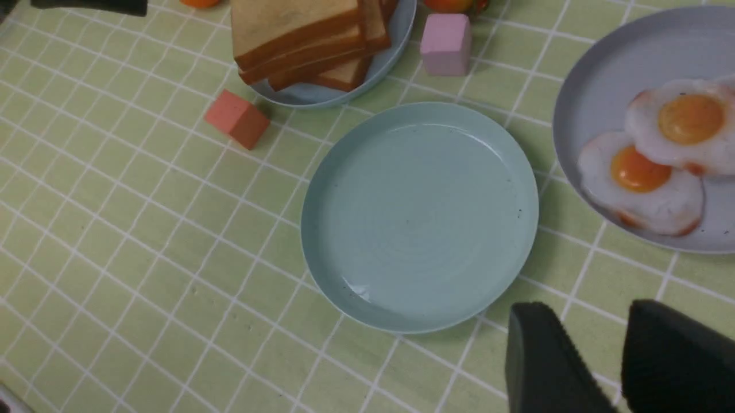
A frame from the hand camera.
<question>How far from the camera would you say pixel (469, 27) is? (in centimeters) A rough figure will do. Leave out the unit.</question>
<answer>43</answer>
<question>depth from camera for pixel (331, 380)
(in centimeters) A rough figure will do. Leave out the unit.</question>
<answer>39</answer>
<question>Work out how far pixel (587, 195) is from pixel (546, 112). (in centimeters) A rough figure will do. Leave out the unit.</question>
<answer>8</answer>
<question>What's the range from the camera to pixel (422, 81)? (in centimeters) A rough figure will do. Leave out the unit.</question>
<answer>45</answer>
